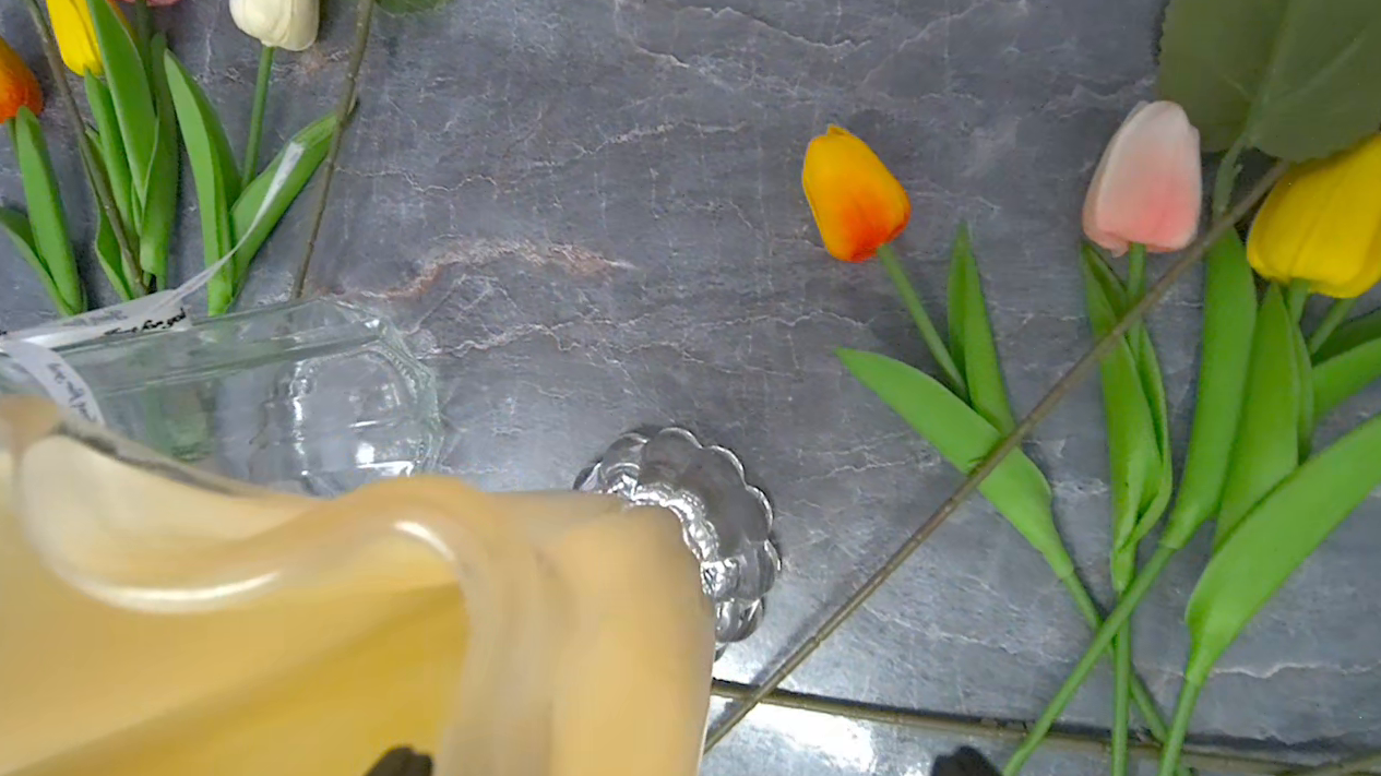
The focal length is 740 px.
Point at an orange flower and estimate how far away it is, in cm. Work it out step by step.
Pixel: (854, 193)
Edges: (808, 146), (885, 245)
Apparent span = sqrt((885 - 808)^2 + (245 - 146)^2) = 125 px
Physical span ≈ 4.3 cm
Distance = focal length * physical span / apparent span = 740 * 4.3 / 125 = 25.5 cm
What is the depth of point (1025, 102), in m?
0.265
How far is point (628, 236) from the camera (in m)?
0.308
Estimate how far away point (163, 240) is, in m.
0.365
